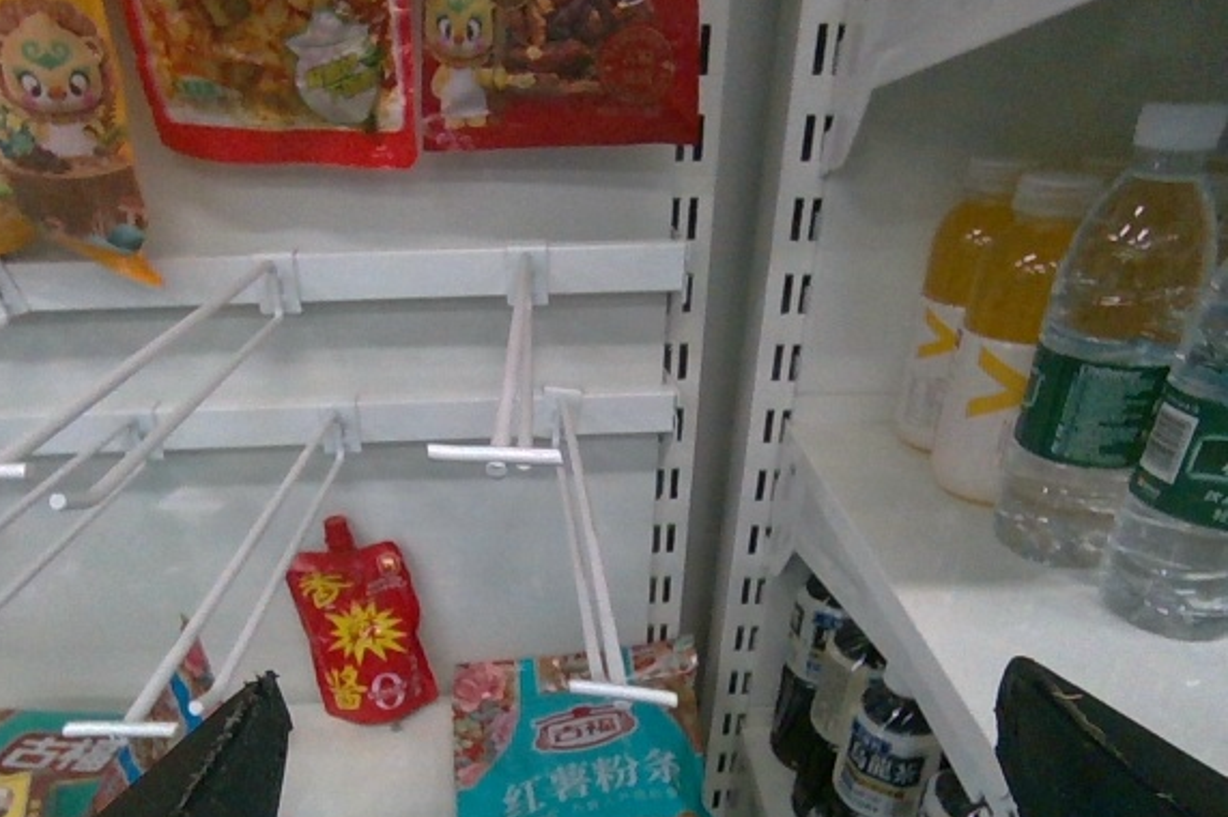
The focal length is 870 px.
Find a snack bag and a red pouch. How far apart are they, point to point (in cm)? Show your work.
Snack bag: pixel (293, 72), depth: about 44.9 cm
Red pouch: pixel (351, 592), depth: about 65.7 cm
Offset across the image: about 28.9 cm
Depth offset = 65.7 - 44.9 = 20.8 cm
Total distance = sqrt(offset across the image^2 + depth offset^2) = sqrt(28.9^2 + 20.8^2) = 35.6 cm
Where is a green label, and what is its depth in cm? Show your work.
Position in the image: (1087, 409)
Edges: (1079, 466), (1096, 364)
Size in the image = sqrt((1096 - 1079)^2 + (466 - 364)^2) = 103 px
Real size: about 5.1 cm
Depth = focal length * real size / size in the image = 870 * 5.1 / 103 = 43.1 cm
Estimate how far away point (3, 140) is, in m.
0.443
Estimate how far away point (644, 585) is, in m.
0.702
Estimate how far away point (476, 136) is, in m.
0.480
